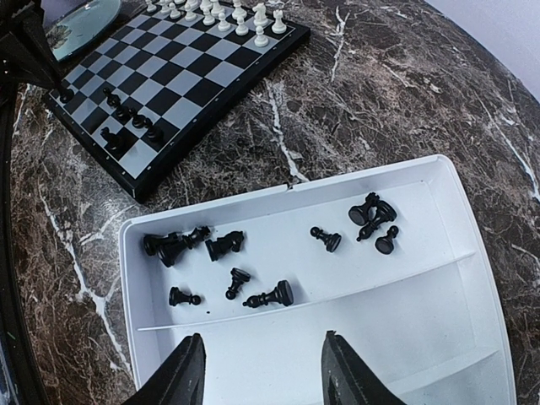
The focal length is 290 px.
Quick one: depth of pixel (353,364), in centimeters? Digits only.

7.2

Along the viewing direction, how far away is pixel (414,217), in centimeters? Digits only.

22.2

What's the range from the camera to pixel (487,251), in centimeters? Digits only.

20.8

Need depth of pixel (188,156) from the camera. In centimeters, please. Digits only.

27.3

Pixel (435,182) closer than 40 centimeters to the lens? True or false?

True

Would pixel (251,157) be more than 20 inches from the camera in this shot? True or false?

False

